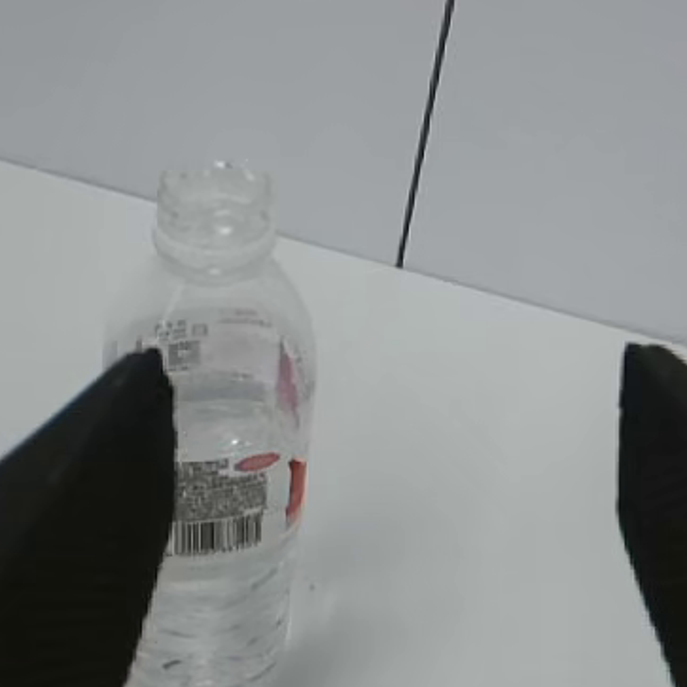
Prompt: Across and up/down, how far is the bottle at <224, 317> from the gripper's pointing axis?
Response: Left by 0.04 meters; down by 0.05 meters.

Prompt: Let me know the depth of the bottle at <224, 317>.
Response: 0.25 meters.

